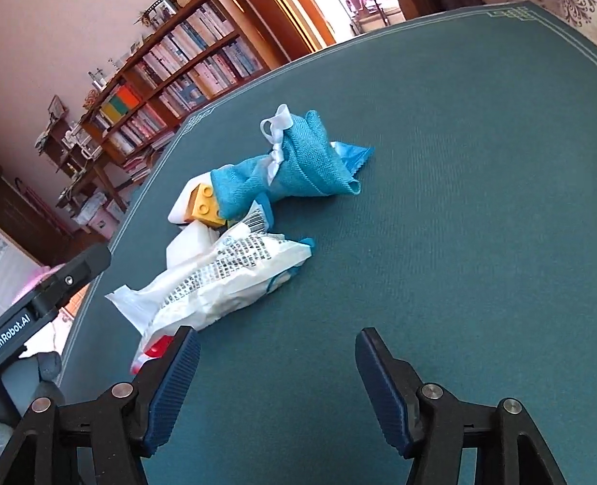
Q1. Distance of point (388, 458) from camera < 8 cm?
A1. nope

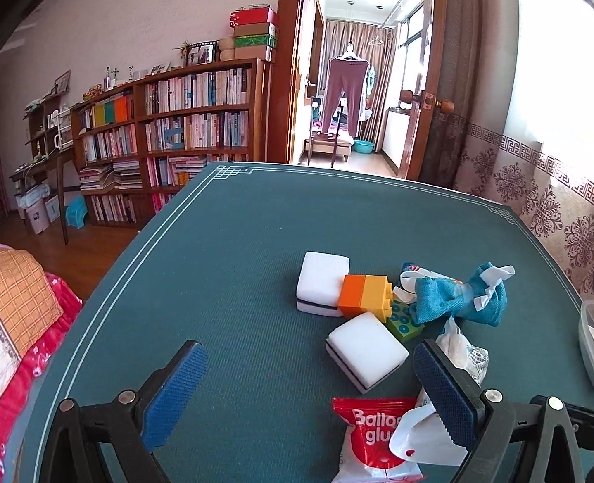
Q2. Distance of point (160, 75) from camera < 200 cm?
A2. yep

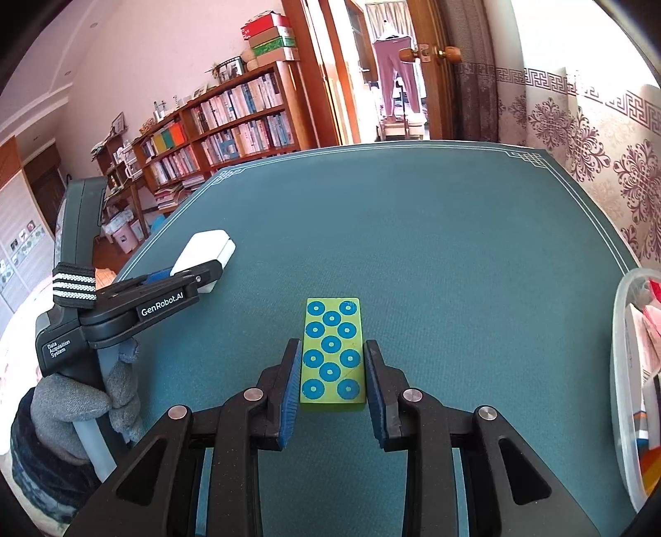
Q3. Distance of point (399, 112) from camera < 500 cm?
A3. yep

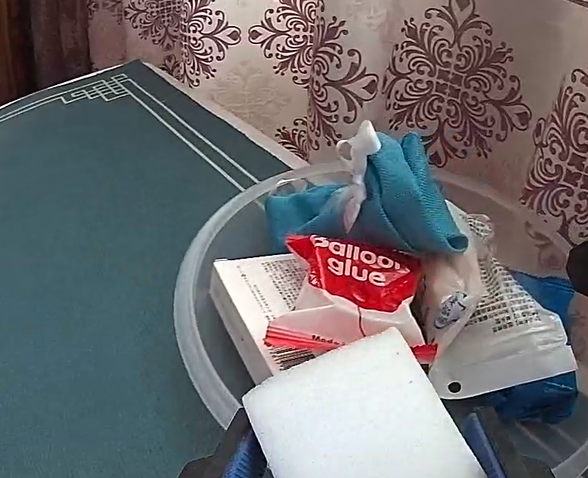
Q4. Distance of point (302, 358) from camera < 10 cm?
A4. nope

